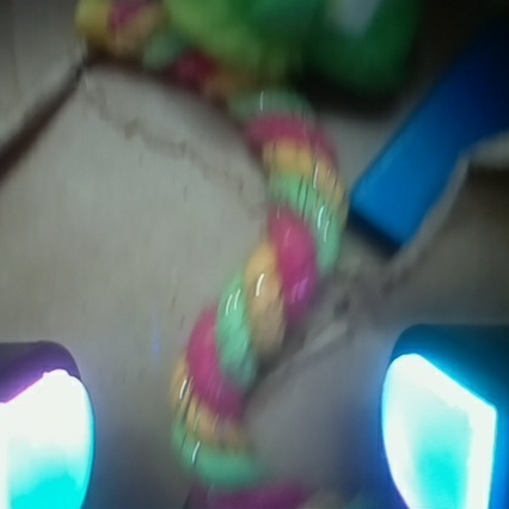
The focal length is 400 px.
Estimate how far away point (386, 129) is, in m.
0.11
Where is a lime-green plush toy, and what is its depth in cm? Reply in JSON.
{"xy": [280, 6], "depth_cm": 7.6}
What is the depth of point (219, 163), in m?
0.11
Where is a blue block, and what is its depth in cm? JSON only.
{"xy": [506, 84], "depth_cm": 9.3}
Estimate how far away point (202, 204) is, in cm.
11.1
